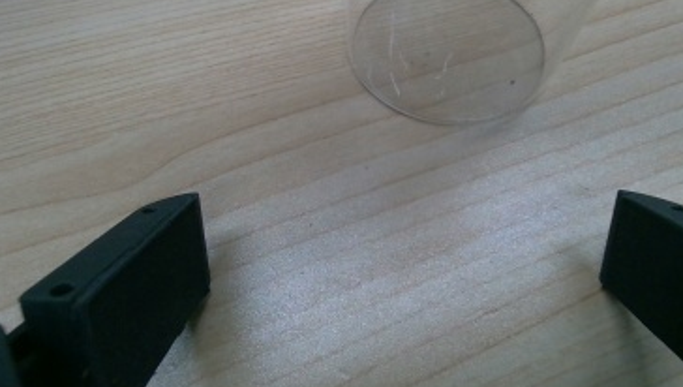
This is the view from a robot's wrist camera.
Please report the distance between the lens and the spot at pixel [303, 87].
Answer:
~124 millimetres
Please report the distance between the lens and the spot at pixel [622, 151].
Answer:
~110 millimetres
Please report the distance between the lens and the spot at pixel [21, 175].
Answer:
~116 millimetres
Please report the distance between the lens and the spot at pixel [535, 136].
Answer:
~113 millimetres
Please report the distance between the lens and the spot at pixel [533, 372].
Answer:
~89 millimetres
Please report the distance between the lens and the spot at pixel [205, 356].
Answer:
~95 millimetres
